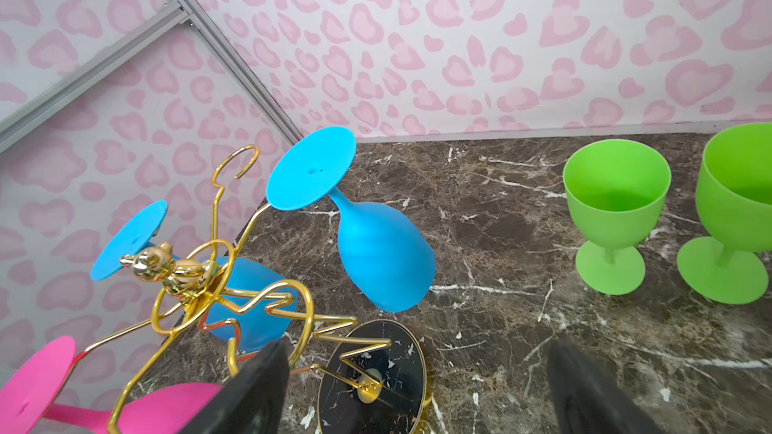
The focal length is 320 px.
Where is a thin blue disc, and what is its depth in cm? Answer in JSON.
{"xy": [314, 165], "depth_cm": 24.0}
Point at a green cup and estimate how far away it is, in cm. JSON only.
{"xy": [616, 172], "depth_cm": 33.0}
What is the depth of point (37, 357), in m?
0.226
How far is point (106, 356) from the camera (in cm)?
62.3
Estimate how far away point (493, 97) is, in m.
0.607
